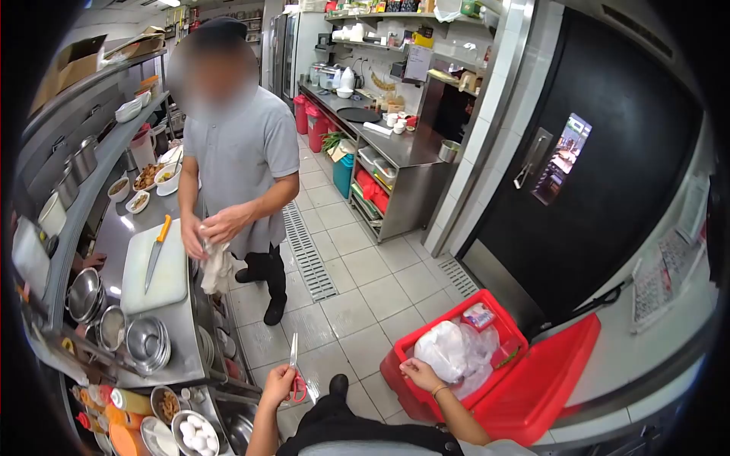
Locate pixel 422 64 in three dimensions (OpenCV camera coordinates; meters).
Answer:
(0.416, -1.304, 1.496)

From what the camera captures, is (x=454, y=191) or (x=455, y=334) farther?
(x=454, y=191)

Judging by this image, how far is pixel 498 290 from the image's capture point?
1.730m

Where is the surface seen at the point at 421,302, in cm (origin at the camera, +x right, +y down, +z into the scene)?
(37.9, 54.5, 162.7)

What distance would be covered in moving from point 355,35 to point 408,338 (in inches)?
109.10

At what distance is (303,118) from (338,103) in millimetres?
807

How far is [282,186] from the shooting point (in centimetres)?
66.0

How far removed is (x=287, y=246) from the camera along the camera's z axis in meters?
1.798

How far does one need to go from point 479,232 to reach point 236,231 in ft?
5.573

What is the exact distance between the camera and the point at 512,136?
1.168 metres

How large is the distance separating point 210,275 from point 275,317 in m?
0.893

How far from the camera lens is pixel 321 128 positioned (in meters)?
2.519

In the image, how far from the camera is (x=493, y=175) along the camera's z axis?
135.2 cm

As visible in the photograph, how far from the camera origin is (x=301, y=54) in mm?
2441

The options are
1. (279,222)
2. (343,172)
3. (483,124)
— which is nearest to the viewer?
(279,222)

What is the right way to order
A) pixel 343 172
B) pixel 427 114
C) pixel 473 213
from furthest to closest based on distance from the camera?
pixel 343 172 → pixel 427 114 → pixel 473 213

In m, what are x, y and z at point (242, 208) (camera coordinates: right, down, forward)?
(-0.312, -0.048, 0.510)

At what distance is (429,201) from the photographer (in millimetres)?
1884

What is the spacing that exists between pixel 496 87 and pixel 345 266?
159.3 cm

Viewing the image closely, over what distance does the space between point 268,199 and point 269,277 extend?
701 millimetres

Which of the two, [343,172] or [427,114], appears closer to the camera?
[427,114]

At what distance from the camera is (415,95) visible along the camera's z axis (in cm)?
178.0

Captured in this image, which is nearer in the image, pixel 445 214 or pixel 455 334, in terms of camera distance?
pixel 455 334
